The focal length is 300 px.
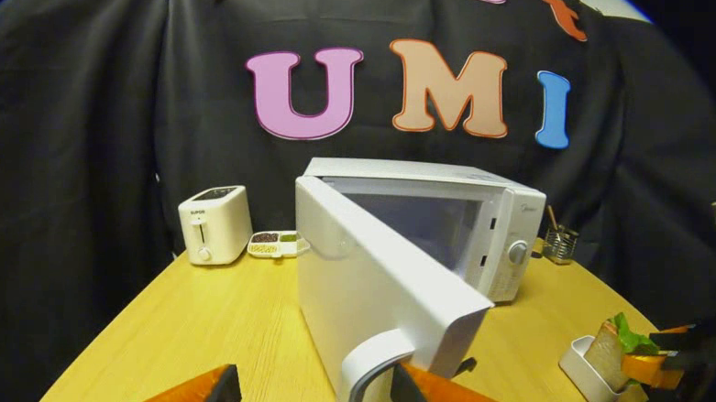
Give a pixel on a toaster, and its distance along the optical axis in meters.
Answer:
(214, 223), 0.521 meters

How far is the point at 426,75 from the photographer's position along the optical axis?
0.697 meters

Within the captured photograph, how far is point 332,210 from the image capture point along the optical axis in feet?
0.816

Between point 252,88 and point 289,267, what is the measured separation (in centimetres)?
54.1

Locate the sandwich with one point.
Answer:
(611, 349)

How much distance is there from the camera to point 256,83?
69.9cm

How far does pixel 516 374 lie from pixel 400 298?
325mm

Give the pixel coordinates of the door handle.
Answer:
(367,395)

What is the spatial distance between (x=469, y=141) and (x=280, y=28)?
2.021 feet

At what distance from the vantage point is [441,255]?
577 millimetres

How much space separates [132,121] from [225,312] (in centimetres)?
60.5

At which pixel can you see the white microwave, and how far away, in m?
[450, 211], 0.558 m

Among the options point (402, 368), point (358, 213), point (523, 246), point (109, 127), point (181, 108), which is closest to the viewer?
point (402, 368)

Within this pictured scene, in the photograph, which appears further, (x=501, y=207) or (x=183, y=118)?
(x=183, y=118)

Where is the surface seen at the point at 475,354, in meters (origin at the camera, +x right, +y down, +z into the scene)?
(0.178, 0.236, 0.339)

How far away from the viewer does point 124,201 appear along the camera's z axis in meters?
0.553

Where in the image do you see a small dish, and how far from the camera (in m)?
(273, 244), 0.634 m

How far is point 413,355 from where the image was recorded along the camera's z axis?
12.4 cm

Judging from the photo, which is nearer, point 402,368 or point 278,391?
point 402,368

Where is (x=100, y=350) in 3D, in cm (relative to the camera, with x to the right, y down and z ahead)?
(-35.2, 22.2, 23.3)

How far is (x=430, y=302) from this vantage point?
11.8 centimetres

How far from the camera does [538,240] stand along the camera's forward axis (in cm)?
84.3
